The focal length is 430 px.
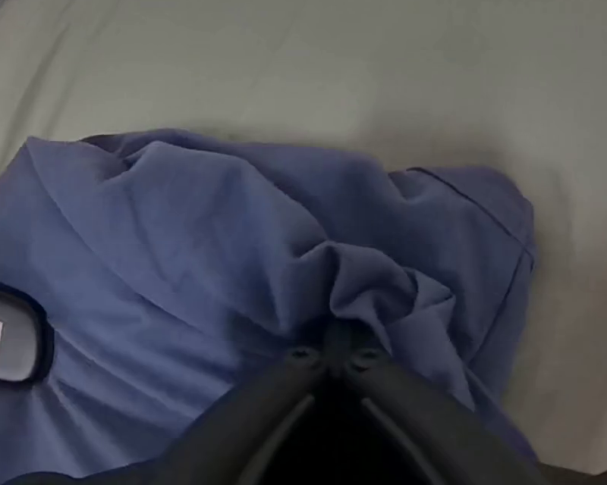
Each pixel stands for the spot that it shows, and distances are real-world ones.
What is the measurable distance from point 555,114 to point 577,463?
10.5 centimetres

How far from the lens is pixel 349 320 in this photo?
108 millimetres

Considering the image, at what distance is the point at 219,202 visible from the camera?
127 millimetres

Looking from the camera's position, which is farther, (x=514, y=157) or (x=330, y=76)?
(x=330, y=76)

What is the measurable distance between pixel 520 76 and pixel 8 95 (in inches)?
18.71

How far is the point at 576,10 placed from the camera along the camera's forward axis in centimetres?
12.0

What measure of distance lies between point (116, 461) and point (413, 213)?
0.136m

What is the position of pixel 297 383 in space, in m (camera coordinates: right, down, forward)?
(-0.001, 0.029, 0.087)

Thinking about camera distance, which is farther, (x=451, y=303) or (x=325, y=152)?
(x=325, y=152)

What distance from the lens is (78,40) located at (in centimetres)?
32.0

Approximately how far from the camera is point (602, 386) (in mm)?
94

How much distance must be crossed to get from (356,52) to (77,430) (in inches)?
7.48

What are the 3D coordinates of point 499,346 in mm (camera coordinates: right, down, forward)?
(52, 30, 109)

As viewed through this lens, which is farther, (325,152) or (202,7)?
(202,7)

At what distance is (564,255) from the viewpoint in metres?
0.108

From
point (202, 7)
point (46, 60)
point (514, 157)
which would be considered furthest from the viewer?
point (46, 60)

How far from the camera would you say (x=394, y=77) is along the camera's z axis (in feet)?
0.494

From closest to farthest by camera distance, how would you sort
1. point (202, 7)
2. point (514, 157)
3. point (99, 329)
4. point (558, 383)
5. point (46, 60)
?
1. point (558, 383)
2. point (514, 157)
3. point (99, 329)
4. point (202, 7)
5. point (46, 60)

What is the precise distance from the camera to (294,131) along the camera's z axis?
0.166 m

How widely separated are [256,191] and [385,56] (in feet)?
0.265

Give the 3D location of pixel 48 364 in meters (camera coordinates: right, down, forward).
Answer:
(-0.105, 0.055, 0.159)

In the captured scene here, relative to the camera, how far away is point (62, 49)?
1.097ft
